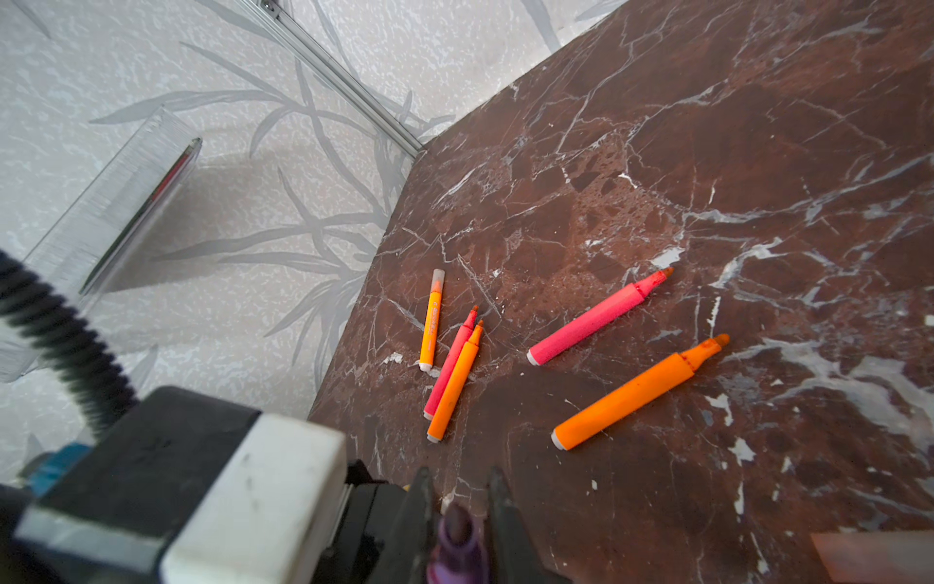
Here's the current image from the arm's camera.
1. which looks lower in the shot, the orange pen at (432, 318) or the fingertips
The fingertips
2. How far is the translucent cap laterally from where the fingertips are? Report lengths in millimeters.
15 millimetres left
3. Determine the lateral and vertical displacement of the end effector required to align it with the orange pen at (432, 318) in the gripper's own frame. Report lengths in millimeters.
23 millimetres left and 123 millimetres down
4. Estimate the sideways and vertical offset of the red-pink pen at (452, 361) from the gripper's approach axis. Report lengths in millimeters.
1 millimetre right / 128 millimetres down
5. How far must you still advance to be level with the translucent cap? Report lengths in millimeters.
About 348 millimetres
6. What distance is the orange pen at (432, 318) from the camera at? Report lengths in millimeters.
About 412 millimetres
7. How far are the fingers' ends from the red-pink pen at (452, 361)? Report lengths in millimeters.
About 253 millimetres
